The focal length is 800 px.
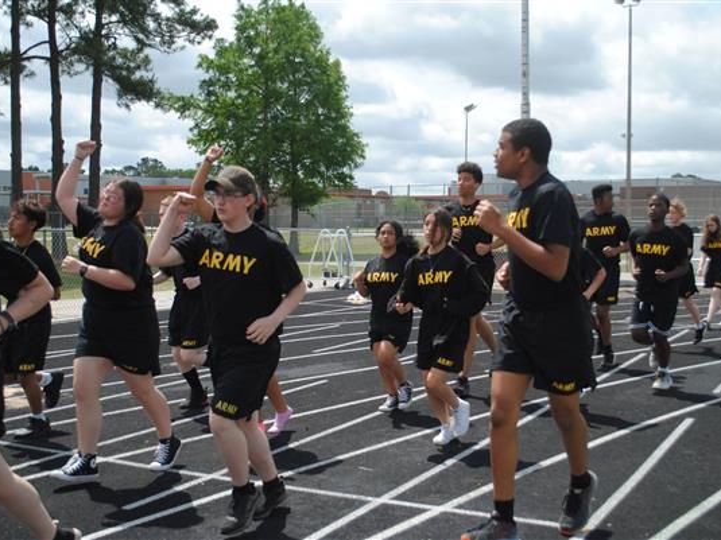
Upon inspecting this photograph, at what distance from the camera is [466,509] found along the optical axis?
15.1 feet

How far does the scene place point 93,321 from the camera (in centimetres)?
509

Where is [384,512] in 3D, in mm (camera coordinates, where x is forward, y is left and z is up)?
(4538, -138, -1378)

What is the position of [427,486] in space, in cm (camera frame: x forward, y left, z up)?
(500, -42, -136)

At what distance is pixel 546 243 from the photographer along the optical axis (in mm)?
3873

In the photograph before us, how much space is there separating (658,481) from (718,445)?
119 cm

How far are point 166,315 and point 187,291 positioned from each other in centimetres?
796

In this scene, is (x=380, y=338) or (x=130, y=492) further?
(x=380, y=338)

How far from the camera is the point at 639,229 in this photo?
330 inches

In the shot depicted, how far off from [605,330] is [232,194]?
20.2ft

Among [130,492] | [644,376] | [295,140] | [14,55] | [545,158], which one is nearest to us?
[545,158]

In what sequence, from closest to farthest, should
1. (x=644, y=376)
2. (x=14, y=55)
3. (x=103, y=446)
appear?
(x=103, y=446) → (x=644, y=376) → (x=14, y=55)

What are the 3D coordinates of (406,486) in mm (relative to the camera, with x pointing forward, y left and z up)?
(4989, -286, -1355)

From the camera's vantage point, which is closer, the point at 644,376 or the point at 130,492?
the point at 130,492

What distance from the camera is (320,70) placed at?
127 feet

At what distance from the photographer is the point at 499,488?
13.1ft

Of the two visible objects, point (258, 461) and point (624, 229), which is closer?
point (258, 461)

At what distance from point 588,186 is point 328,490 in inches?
1896

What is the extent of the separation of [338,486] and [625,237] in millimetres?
5337

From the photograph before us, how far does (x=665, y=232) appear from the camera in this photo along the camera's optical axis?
324 inches

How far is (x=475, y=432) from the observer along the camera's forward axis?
20.6 feet

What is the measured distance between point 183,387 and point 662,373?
4.82 m

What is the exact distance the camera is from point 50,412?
7.02m
